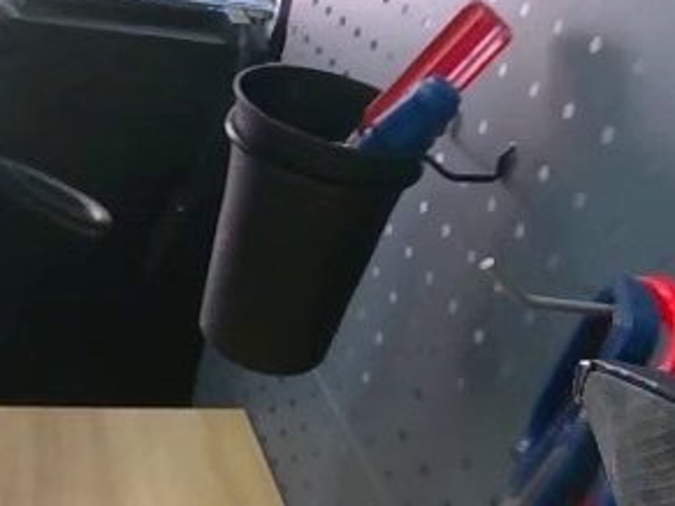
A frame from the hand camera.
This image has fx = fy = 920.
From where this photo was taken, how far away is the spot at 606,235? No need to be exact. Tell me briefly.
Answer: The depth at the spot at 606,235 is 12 in.
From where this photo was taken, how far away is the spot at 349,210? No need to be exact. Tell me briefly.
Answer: The depth at the spot at 349,210 is 14 in.
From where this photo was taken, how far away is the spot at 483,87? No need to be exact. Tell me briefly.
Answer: The depth at the spot at 483,87 is 15 in.
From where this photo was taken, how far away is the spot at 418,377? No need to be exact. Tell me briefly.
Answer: The depth at the spot at 418,377 is 17 in.
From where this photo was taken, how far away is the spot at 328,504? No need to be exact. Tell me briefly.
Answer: The depth at the spot at 328,504 is 20 in.
